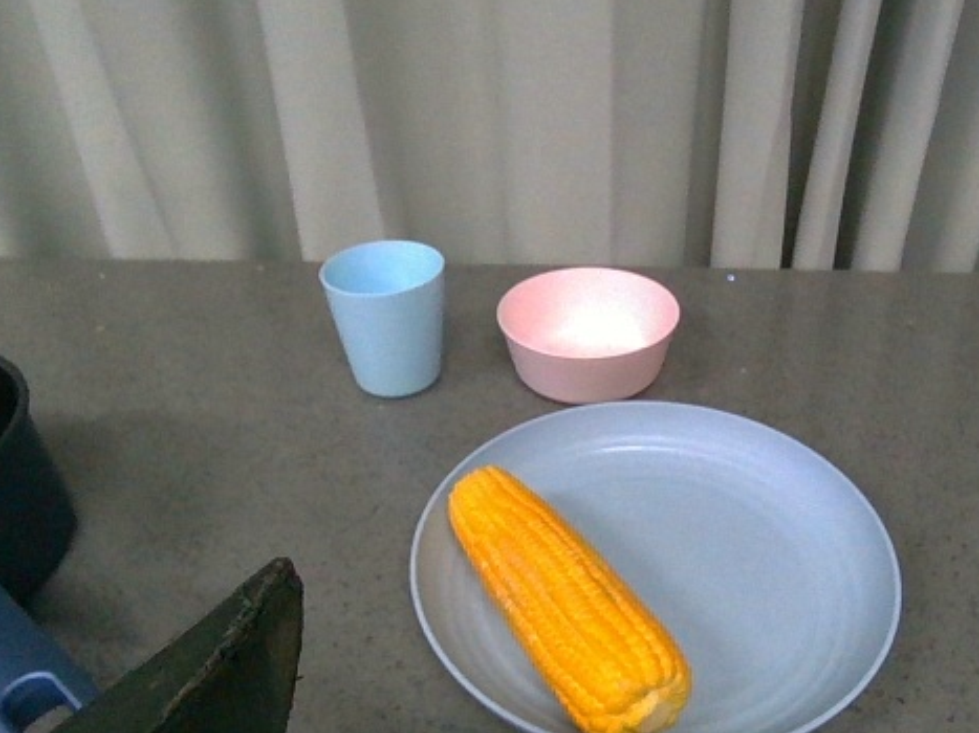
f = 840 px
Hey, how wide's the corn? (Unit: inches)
1.9 inches
